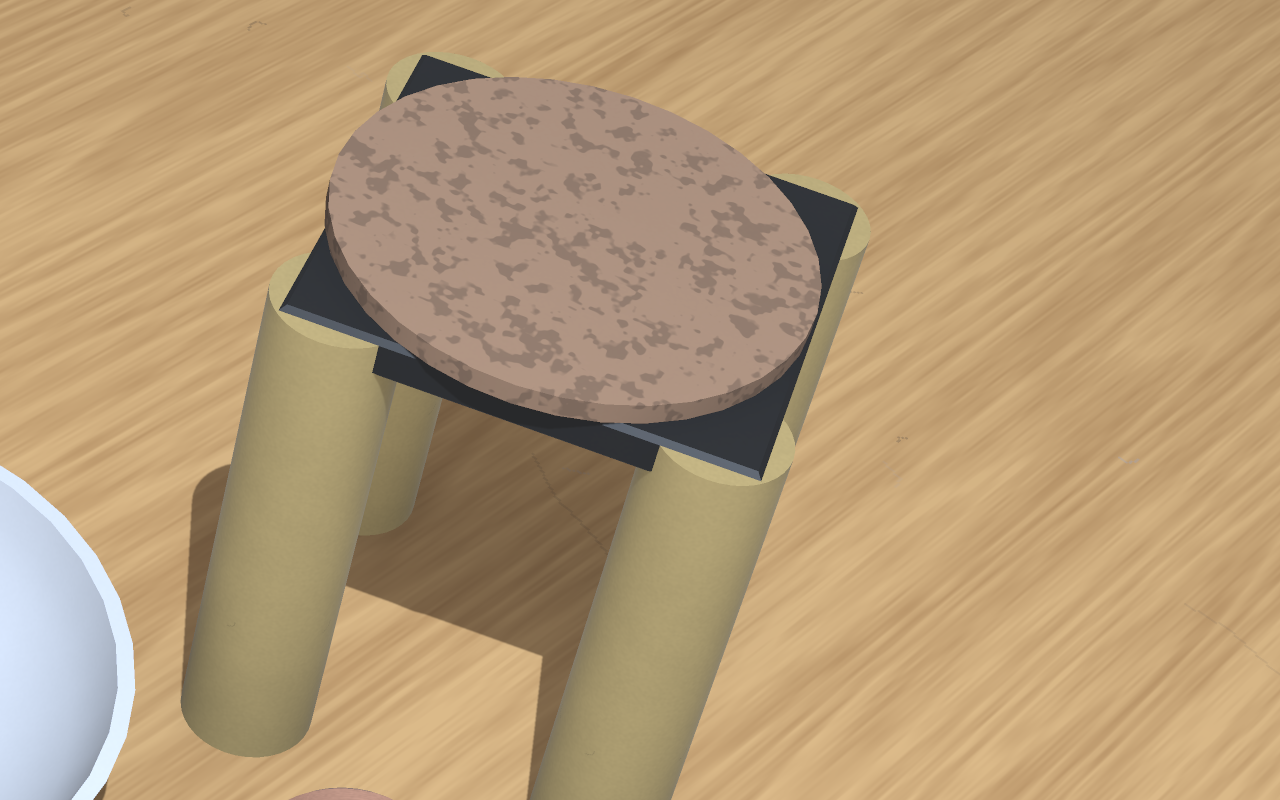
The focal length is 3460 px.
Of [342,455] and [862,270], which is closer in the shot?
[342,455]

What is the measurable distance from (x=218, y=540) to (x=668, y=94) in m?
0.243

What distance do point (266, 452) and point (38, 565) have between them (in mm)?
61

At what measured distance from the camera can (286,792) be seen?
24.70 inches

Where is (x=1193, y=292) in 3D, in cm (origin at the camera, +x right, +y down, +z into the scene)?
(12.9, -2.5, 80.6)

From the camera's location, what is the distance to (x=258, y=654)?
0.614 meters

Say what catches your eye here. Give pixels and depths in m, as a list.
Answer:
- coaster (572, 250): 0.591 m

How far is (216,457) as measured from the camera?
27.09 inches

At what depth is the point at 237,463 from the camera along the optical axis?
59.4cm

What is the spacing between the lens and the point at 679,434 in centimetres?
56.8

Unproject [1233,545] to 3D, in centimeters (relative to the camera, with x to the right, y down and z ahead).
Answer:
(12.7, 3.1, 74.1)

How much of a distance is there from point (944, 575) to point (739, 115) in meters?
0.151

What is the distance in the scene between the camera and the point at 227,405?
70.0 centimetres

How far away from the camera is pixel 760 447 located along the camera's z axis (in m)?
0.571

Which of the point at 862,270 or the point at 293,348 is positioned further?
the point at 862,270

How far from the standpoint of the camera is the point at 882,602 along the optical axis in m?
0.702

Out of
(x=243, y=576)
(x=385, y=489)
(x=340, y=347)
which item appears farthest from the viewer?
(x=385, y=489)

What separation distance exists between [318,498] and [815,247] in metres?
0.100
